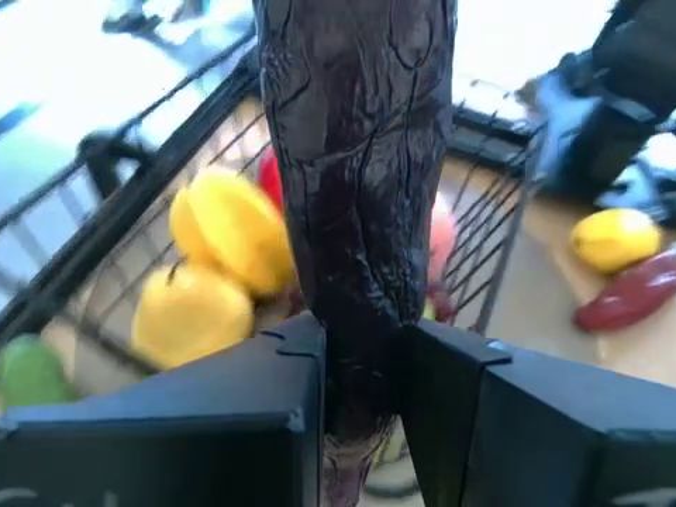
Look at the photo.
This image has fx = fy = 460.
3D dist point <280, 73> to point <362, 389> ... 6.1 centimetres
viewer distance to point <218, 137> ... 45.5 centimetres
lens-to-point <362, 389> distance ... 9.1 centimetres
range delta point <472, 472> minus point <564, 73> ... -44.9 centimetres
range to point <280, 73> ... 7.6 centimetres
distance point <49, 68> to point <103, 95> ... 30.4 centimetres
